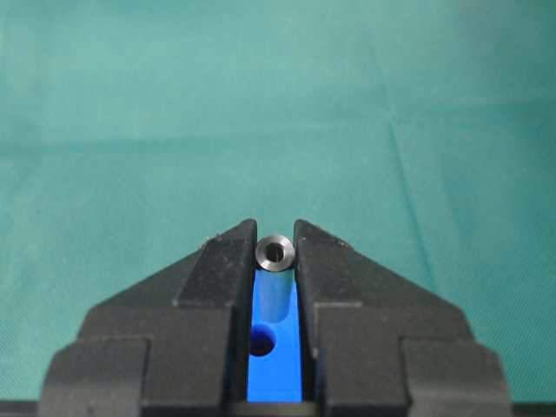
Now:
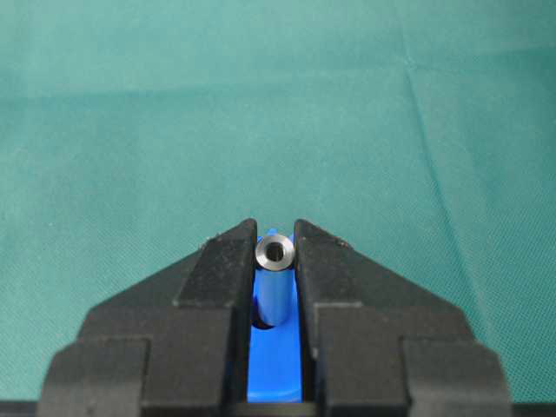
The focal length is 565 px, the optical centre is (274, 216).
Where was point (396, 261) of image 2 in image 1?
hidden
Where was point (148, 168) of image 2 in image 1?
[155, 210]
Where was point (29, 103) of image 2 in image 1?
[46, 150]
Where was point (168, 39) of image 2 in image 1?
[173, 93]
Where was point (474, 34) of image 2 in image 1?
[451, 90]
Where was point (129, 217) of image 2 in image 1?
[137, 254]
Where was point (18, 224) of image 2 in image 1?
[35, 260]
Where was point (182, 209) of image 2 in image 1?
[185, 247]
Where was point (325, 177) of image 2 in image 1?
[315, 219]
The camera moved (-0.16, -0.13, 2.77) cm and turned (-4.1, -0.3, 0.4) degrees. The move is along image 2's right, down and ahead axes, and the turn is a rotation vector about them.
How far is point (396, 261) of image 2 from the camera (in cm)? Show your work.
In image 1: hidden, so can't triangulate
Depth ≈ 26.1 cm
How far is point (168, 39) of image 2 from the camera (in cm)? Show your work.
In image 1: (173, 93)
Lens distortion: small
Without the rotation = (173, 93) rotated by (4.1, 0.3, -0.4) degrees = (173, 51)
Parallax in y = 51 - 39 = 12 px
Pixels from centre = 51 - 216 = -165 px
Depth = (focal length * move down - pixels from centre * move ahead) / parallax = (565 * (-0.13) - (-165) * 2.77) / 12 = (-73.45 - (-457.05)) / 12 = 383.6 / 12 = 32.0 cm
